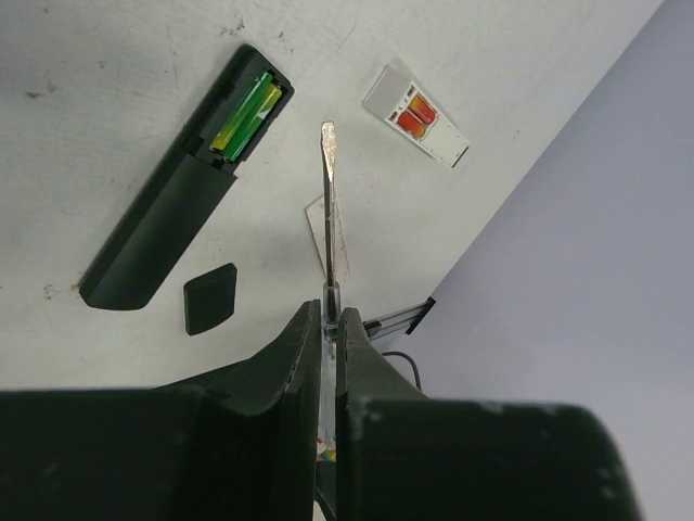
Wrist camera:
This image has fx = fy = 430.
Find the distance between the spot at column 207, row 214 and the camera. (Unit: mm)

228 millimetres

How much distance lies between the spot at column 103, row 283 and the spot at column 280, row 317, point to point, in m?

0.21 metres

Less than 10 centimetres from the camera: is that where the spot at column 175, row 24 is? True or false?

false

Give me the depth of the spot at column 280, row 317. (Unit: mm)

408 millimetres

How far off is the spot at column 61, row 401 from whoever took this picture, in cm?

3 centimetres

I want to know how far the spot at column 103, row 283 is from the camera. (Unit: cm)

21 centimetres

